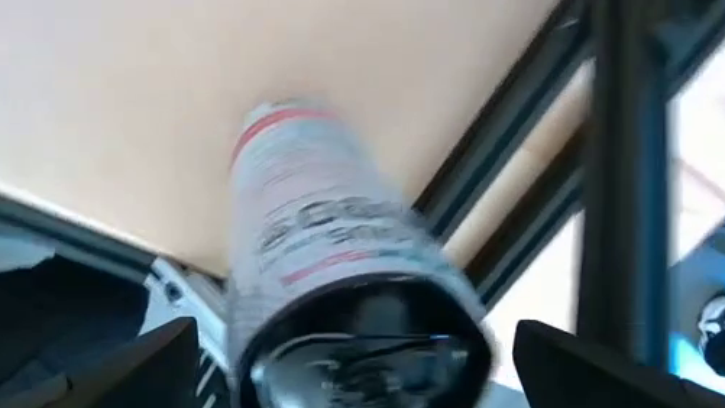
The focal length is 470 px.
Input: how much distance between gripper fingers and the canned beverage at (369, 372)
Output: Looks like 0.9 cm.
